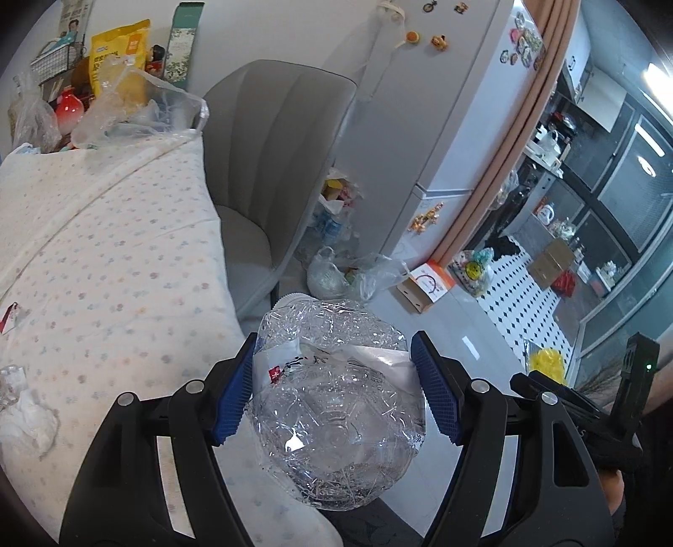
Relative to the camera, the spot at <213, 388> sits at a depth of 7.2 centimetres.
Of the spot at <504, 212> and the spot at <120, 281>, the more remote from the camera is the spot at <504, 212>.
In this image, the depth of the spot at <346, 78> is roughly 49.4 centimetres.
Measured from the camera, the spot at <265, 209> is 67.9 centimetres away.
